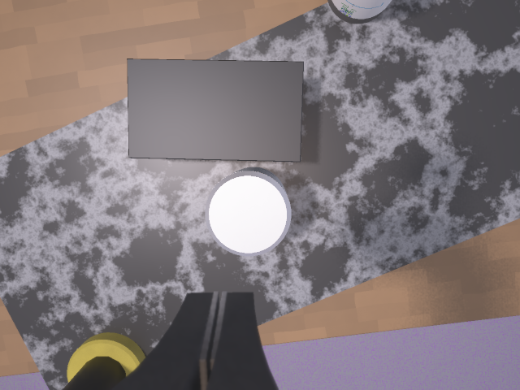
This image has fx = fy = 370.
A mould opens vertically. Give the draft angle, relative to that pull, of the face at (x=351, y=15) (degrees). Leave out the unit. 0
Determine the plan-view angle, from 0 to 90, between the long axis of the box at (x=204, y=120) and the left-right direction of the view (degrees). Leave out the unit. 1
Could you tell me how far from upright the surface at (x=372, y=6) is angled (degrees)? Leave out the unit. 0
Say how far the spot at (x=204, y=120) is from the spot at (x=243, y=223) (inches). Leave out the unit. 4
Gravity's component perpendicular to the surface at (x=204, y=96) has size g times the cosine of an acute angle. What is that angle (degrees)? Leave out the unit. 0
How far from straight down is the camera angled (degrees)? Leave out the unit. 6
